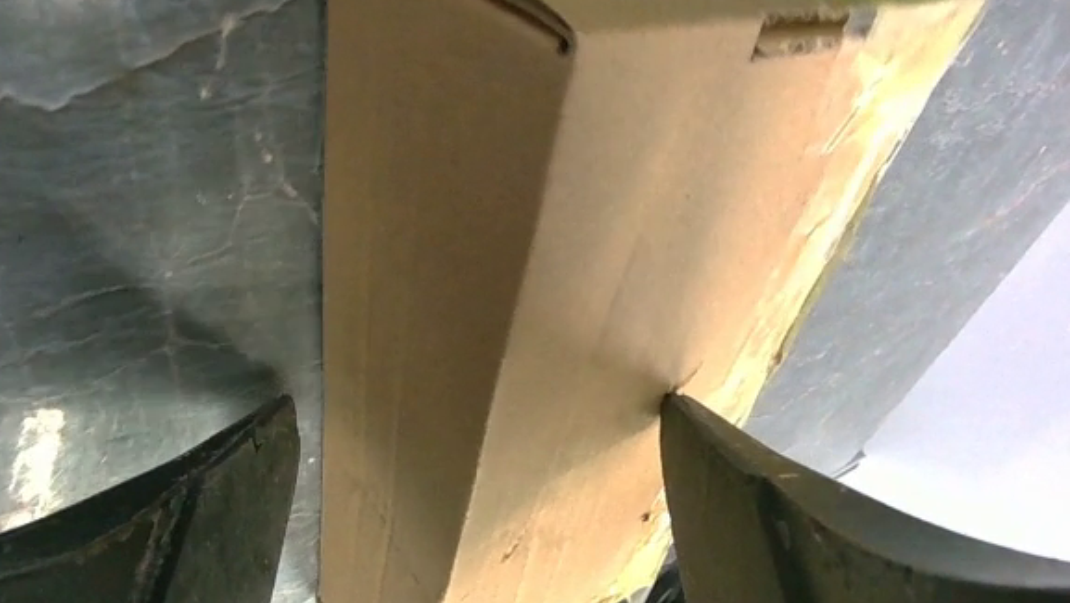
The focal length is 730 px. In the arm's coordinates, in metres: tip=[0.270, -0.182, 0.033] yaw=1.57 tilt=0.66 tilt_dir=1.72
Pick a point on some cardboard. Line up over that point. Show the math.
Cardboard: pixel (618, 121)
Spot straight below the gripper: (476, 417)
Offset right in the image ≈ 0.003 m
Offset up in the image ≈ 0.077 m
Image right, in the arm's axes = (cos(yaw), sin(yaw)) = (cos(1.57), sin(1.57)) = (0.001, 1.000)
Image up, in the arm's axes = (-sin(yaw), cos(yaw)) = (-1.000, 0.001)
Move = offset right · image right + offset up · image up = 0.003 · (0.001, 1.000) + 0.077 · (-1.000, 0.001) = (-0.077, 0.003) m
Target = tip + move = (0.270, -0.182) + (-0.077, 0.003) = (0.193, -0.179) m
Distance to move = √((-0.077)² + 0.003²) = 0.077 m
Lined up already (within 0.02 m)? 0.077 ≥ 0.02, so no
